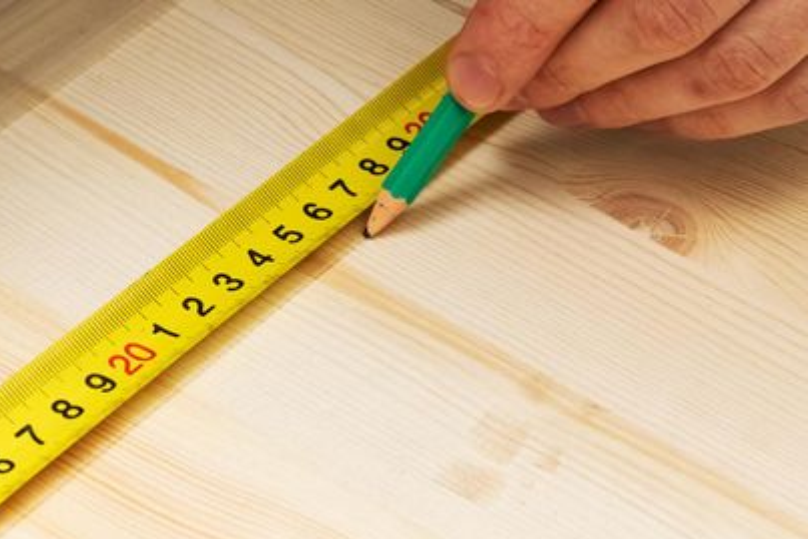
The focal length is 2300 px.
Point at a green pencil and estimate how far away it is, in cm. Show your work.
Pixel: (420, 163)
Edge pixels: (367, 237), (460, 105)
Apparent size = sqrt((460 - 367)^2 + (237 - 105)^2) = 161 px
True size: about 4.0 cm
Distance = focal length * true size / apparent size = 2300 * 4.0 / 161 = 57.1 cm
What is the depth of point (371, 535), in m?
0.519
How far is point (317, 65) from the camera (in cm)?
61.2
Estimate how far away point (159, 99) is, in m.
0.599
